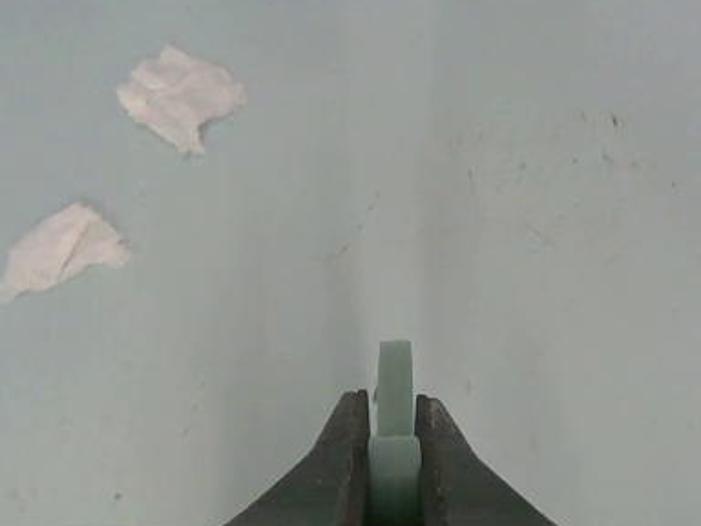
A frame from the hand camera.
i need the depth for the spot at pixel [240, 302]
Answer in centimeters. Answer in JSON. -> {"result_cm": 48.3}
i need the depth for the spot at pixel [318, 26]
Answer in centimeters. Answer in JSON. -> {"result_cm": 57.6}
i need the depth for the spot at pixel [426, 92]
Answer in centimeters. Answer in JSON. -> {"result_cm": 52.8}
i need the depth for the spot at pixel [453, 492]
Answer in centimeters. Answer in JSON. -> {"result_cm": 9.0}
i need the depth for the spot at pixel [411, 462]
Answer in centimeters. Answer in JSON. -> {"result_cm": 10.9}
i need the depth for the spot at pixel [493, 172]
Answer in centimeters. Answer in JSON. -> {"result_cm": 48.7}
